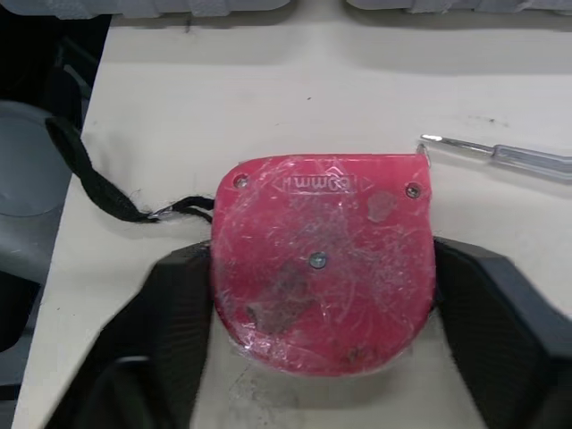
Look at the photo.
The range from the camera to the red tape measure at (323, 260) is 8.5 centimetres.
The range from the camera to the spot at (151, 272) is 7.6 centimetres.
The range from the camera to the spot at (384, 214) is 8.7 centimetres.
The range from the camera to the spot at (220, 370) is 9.1 centimetres.
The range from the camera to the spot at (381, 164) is 9.0 centimetres.
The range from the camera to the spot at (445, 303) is 8.7 centimetres.
